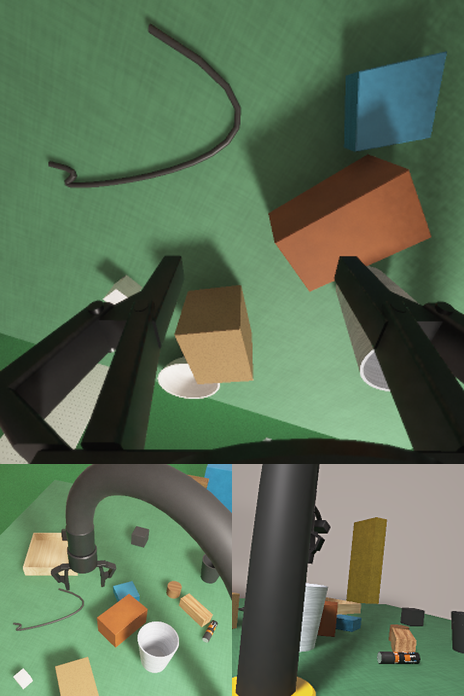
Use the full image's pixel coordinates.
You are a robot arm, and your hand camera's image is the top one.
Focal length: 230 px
depth of the block @ (122, 290) 29.0 centimetres
depth of the bowl @ (184, 381) 40.8 centimetres
depth of the box @ (349, 220) 18.3 centimetres
depth of the surface at (242, 144) 22.1 centimetres
